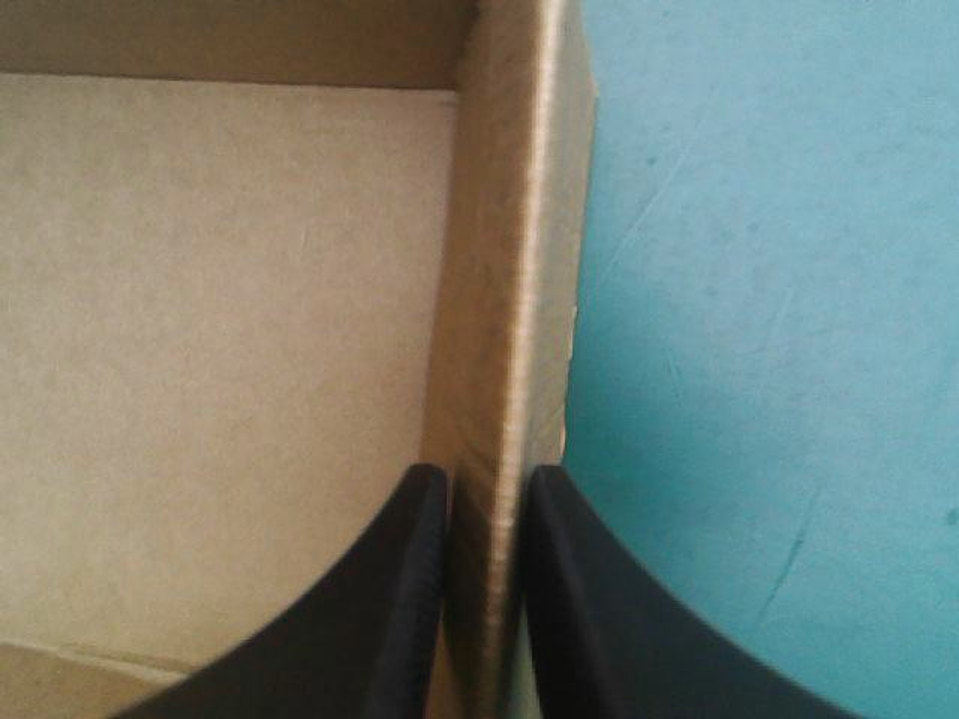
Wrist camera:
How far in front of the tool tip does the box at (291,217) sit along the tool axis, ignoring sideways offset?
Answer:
Close to 87 millimeters.
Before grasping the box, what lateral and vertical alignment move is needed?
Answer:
50 millimeters left and 31 millimeters up to line up with the box.
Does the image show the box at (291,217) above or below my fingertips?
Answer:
The box at (291,217) appears above the fingertips in the image.
